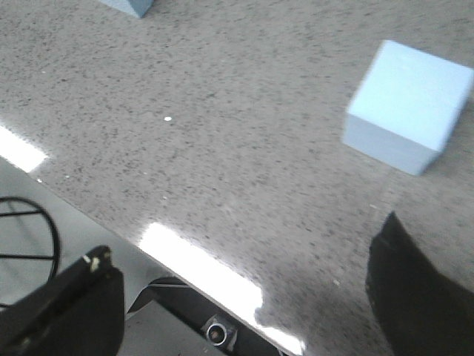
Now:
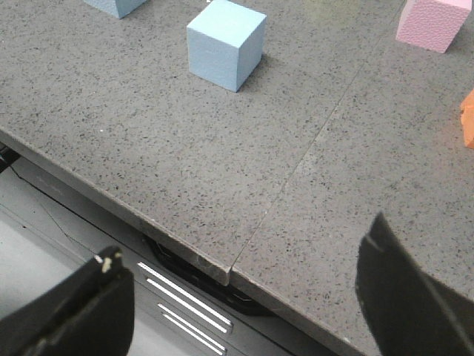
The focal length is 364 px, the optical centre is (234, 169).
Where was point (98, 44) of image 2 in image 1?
[125, 62]
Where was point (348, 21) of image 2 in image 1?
out of view
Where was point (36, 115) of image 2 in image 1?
[79, 170]
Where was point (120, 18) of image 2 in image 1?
[143, 16]
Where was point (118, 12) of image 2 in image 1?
[139, 11]
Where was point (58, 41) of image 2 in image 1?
[84, 66]
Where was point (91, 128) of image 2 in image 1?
[133, 181]
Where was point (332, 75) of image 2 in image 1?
hidden
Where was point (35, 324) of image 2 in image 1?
on the gripper
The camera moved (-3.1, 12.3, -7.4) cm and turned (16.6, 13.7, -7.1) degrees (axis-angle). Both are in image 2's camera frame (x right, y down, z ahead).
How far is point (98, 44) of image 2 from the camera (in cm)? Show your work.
Same point in image 1: (125, 62)
Lens distortion: small
With the camera's turn undone = (125, 62) rotated by (-16.6, -13.7, 7.1) degrees = (38, 147)
Parallax in y = 147 - 44 = 103 px
Pixels from centre = 147 - 169 = -22 px
Depth = (focal length × move down - pixels from centre × move ahead) / parallax = (364 × 12.3 - (-22) × (-7.4)) / 103 = (4477.2 - 162.8) / 103 = 4314.4 / 103 = 41.9 cm
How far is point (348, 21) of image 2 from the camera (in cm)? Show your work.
Same point in image 1: out of view, so can't triangulate
Depth ≈ 47.5 cm
